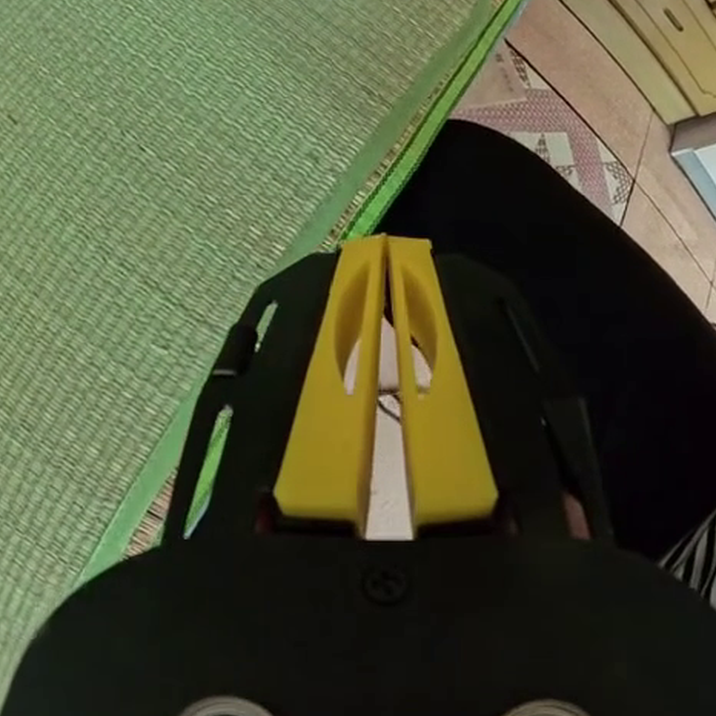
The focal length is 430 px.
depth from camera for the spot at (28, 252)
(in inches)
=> 7.8
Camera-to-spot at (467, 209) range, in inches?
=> 9.6
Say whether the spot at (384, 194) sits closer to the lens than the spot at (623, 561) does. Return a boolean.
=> False
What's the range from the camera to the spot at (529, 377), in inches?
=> 3.2
